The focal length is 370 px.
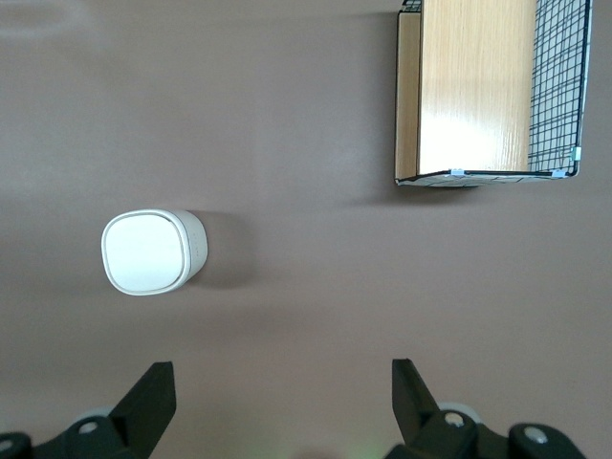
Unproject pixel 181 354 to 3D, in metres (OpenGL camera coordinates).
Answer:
(-0.250, -0.241, -0.710)

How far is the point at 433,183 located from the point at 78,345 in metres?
0.723

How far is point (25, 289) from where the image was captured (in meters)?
0.703

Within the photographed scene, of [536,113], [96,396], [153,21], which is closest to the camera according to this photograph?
[536,113]

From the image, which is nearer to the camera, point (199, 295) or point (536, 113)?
point (536, 113)

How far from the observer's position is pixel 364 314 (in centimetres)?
70.2

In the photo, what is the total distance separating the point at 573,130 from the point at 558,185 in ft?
0.950

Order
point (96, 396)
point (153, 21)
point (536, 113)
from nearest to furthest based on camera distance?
point (536, 113) → point (153, 21) → point (96, 396)

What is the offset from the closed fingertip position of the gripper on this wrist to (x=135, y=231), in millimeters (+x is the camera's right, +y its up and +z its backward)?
(-255, 51, -400)

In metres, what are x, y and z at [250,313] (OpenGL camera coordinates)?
(-0.115, -0.159, -0.703)

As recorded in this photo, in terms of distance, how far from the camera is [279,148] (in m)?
0.679

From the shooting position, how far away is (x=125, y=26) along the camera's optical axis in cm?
66.5

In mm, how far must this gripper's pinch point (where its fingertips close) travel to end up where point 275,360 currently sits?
592

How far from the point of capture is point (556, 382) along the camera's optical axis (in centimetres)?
70.9

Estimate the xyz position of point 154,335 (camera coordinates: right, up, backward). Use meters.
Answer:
(-0.301, -0.203, -0.708)

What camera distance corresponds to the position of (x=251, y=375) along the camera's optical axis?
712 millimetres

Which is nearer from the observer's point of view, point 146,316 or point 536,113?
point 536,113

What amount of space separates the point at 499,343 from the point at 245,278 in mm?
503

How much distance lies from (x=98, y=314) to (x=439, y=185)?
68.4 cm

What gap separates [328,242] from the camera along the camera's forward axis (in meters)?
0.692

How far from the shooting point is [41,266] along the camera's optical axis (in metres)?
0.700

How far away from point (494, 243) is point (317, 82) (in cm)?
44.4

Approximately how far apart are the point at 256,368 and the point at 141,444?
24.99 inches

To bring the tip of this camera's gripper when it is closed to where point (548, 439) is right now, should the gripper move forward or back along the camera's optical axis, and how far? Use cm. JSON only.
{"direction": "back", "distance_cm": 6.9}

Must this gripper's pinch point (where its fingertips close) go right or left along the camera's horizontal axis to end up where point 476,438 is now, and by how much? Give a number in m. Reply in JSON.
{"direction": "right", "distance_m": 0.051}

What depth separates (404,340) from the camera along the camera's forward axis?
0.705m

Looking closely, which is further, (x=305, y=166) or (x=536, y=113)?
(x=305, y=166)
